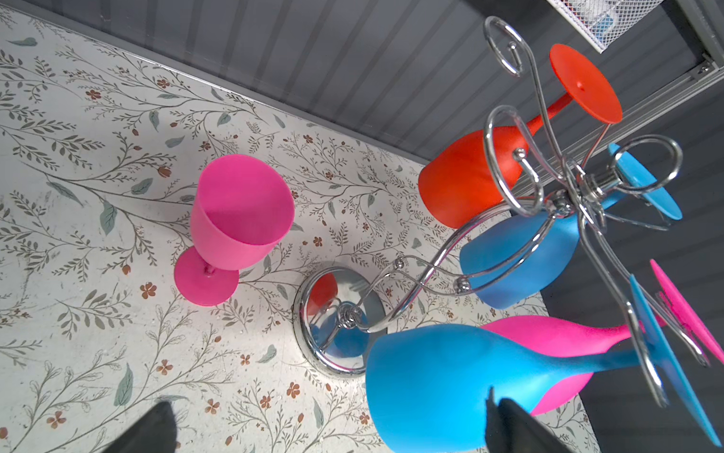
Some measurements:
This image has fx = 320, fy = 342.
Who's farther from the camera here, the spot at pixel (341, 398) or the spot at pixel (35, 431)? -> spot at pixel (341, 398)
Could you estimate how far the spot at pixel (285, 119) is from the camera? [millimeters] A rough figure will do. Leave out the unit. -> 565
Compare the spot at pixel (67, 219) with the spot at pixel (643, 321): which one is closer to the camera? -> spot at pixel (643, 321)
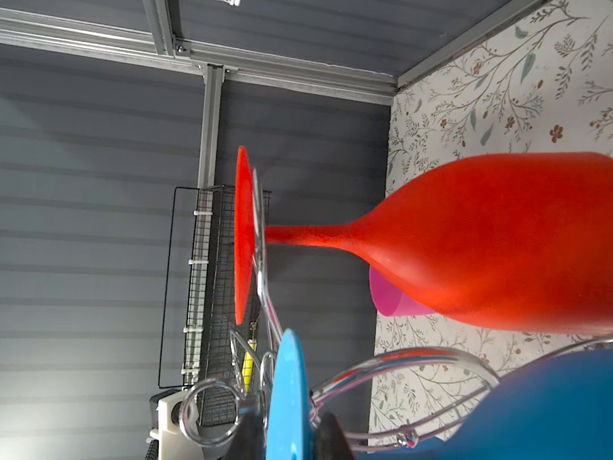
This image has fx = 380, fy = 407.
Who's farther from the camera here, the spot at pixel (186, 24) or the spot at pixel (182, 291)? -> spot at pixel (182, 291)
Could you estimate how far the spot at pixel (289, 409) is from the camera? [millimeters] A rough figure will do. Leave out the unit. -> 94
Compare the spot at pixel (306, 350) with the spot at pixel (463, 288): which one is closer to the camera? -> spot at pixel (463, 288)
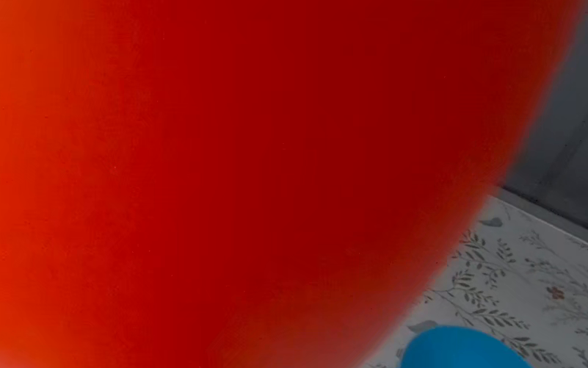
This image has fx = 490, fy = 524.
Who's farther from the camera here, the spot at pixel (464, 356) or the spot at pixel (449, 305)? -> spot at pixel (449, 305)
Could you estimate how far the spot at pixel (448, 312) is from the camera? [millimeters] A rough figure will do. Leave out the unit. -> 558
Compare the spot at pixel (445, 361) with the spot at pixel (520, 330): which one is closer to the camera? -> spot at pixel (445, 361)
